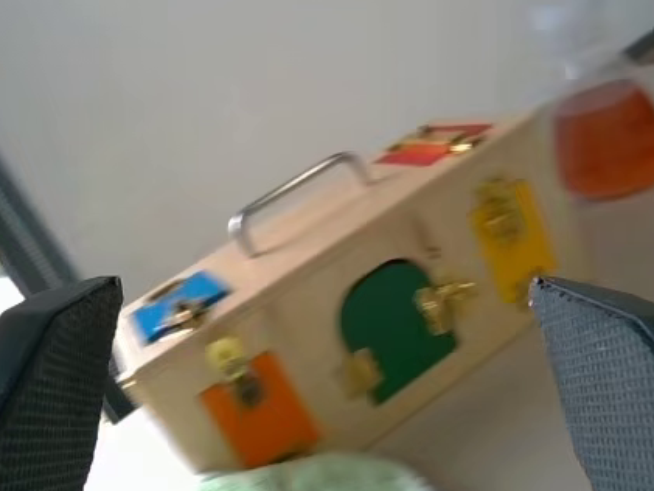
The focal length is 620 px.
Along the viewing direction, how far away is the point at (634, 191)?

~514 mm

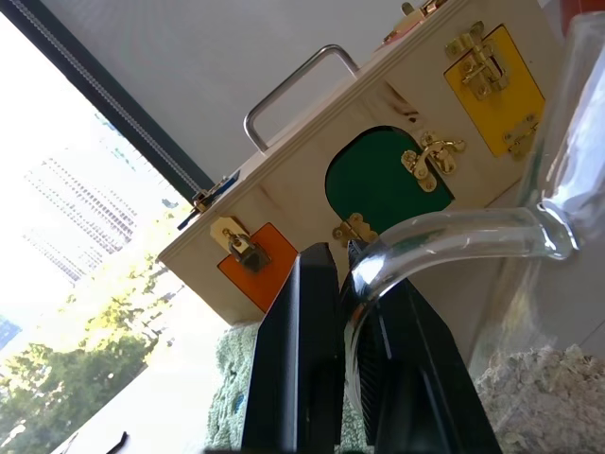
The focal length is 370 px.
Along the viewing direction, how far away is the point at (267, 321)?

~70 mm

